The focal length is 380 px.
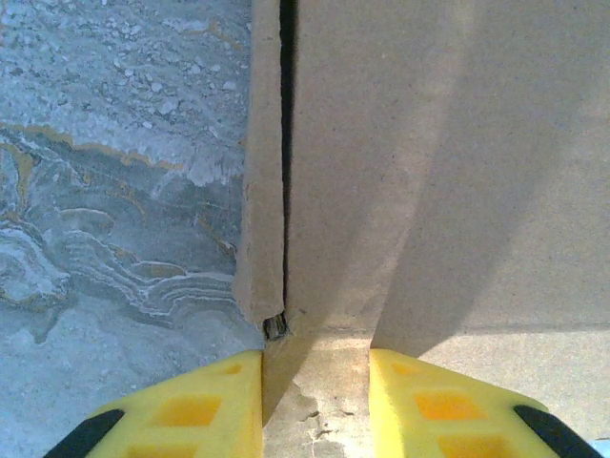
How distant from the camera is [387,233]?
0.093 meters

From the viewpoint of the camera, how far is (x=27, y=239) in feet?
0.387

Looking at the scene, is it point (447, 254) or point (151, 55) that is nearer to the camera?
point (447, 254)

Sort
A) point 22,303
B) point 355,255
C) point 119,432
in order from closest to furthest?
point 119,432 < point 355,255 < point 22,303

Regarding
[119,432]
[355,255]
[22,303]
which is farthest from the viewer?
[22,303]

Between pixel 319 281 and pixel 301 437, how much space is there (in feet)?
0.144

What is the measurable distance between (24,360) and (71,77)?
0.092m

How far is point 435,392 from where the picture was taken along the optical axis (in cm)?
6.9

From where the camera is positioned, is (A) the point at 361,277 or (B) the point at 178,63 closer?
(A) the point at 361,277

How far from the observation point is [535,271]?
4.09 inches

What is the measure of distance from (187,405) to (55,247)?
0.083 m

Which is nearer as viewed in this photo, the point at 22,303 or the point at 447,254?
the point at 447,254

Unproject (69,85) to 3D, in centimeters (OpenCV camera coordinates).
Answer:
(-7.8, -4.7, 12.0)

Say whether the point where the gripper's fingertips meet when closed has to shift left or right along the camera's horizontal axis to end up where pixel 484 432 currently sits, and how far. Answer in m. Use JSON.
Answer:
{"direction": "right", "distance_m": 0.026}

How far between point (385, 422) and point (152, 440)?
0.134ft

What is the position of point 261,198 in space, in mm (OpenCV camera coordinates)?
(-11, -7, 84)

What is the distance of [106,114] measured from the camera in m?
0.123

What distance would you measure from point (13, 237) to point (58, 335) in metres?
0.034

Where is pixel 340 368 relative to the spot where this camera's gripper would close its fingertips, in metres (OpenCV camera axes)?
(0.007, 0.000, 0.001)

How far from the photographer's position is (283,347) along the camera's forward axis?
0.294 ft

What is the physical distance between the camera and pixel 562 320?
0.351ft

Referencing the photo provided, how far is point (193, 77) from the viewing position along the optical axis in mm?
129

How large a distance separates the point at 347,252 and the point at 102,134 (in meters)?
0.092

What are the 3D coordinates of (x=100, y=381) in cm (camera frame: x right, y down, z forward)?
(-7.0, 5.0, 12.3)

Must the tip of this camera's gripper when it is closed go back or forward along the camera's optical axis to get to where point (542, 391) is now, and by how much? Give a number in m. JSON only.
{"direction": "forward", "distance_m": 0.019}

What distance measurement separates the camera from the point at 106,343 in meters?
0.124

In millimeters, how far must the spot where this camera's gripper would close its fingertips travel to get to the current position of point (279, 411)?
14
